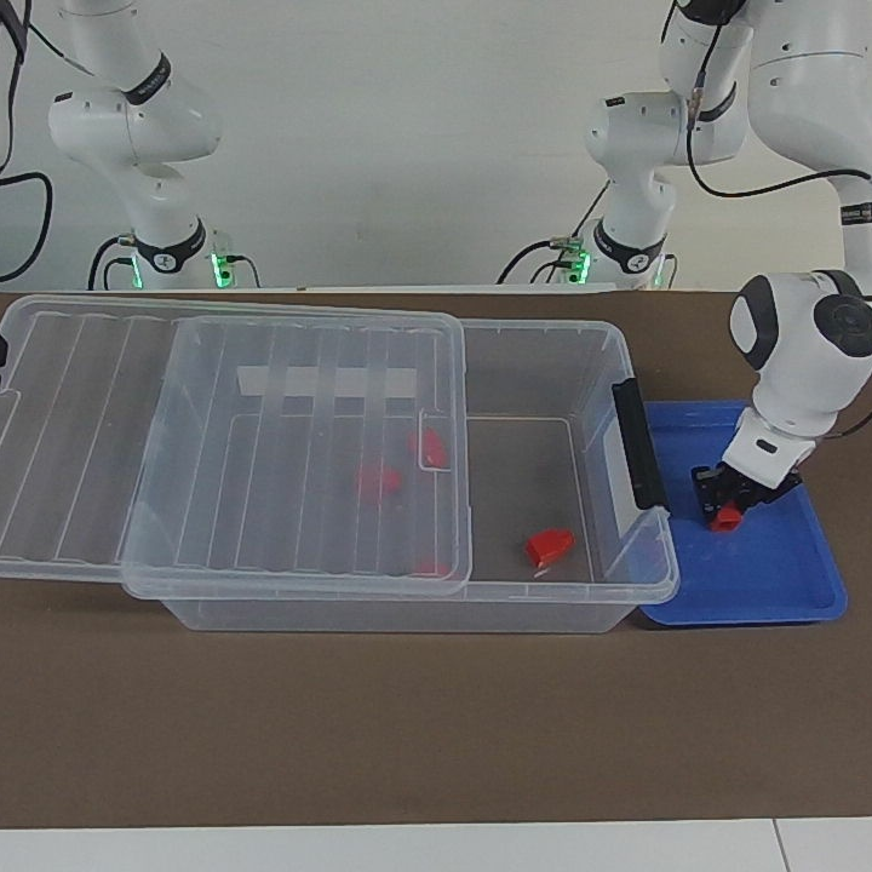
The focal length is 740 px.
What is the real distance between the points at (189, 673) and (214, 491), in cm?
23.1
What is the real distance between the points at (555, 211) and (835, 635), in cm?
128.6
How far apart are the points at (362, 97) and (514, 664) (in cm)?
126.8
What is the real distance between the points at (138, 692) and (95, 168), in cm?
77.2
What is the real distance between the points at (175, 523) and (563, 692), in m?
0.483
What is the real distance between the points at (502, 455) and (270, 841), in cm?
56.2
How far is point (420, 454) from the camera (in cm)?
85.5
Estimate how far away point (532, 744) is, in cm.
83.6
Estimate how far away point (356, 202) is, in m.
1.847
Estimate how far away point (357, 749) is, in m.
0.828
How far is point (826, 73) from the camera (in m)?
0.732
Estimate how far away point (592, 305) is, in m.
1.240
